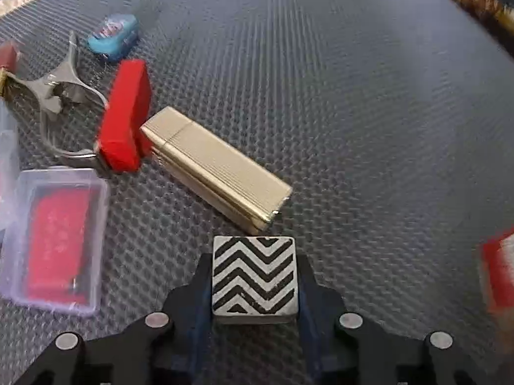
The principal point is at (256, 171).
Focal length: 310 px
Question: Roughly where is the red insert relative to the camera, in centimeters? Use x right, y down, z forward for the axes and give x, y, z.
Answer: (-9.7, 3.1, 12.6)

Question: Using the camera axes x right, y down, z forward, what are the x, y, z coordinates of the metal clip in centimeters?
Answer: (-13.7, -6.3, 17.1)

